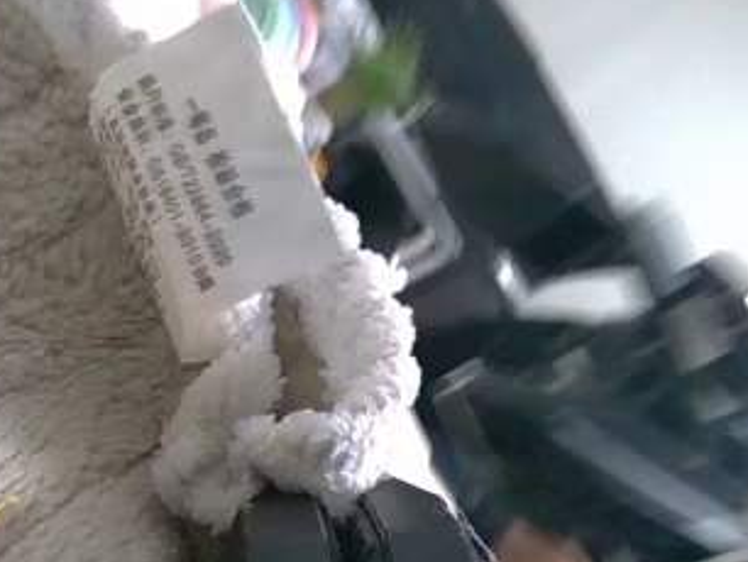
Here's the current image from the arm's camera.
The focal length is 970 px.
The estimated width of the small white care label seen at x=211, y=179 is 2 centimetres.
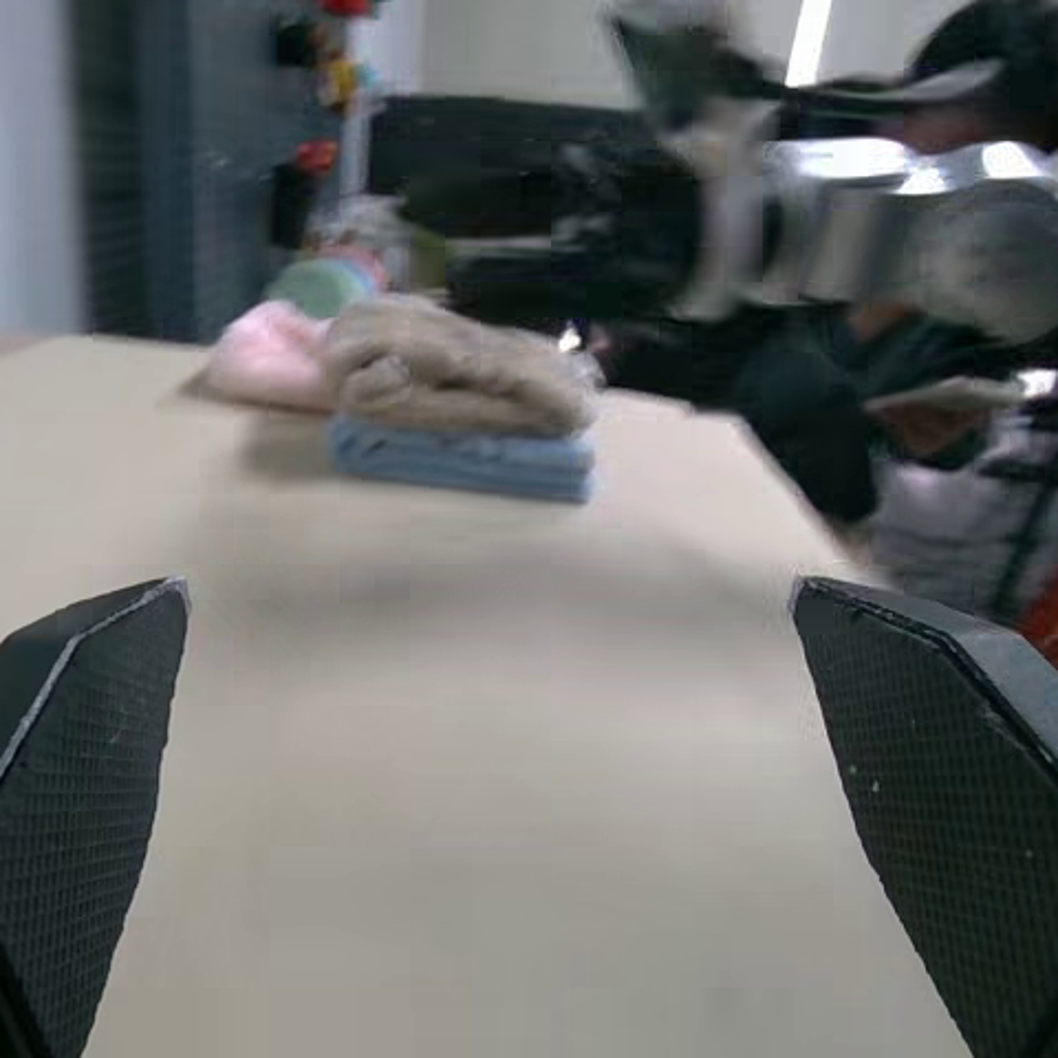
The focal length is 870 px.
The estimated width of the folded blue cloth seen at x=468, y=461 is 3 centimetres.
